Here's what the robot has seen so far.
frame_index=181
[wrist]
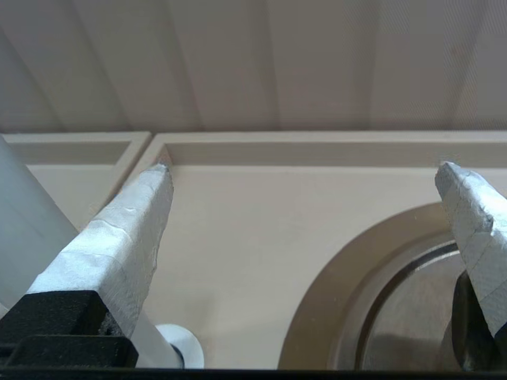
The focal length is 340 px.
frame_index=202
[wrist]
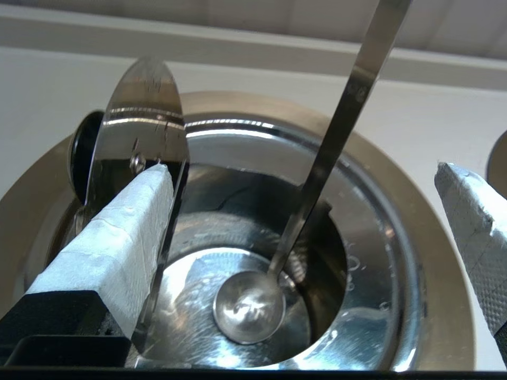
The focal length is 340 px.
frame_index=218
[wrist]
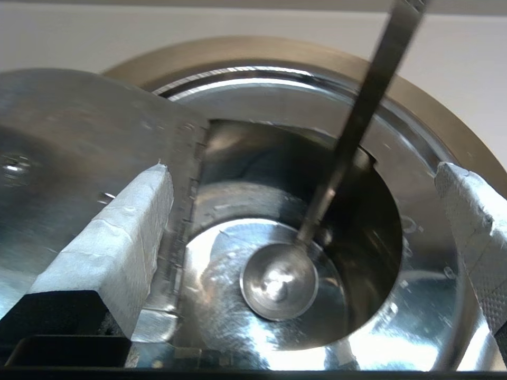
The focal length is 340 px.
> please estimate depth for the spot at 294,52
267mm
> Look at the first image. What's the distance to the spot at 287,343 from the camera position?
199mm
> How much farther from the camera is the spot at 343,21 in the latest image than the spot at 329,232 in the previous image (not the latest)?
51mm
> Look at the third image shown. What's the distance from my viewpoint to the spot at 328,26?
300mm
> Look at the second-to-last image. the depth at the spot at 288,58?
341mm
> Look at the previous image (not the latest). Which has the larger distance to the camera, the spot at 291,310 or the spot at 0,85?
the spot at 0,85
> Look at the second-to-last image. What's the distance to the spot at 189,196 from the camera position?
252mm
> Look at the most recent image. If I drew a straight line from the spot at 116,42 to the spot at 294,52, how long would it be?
139mm
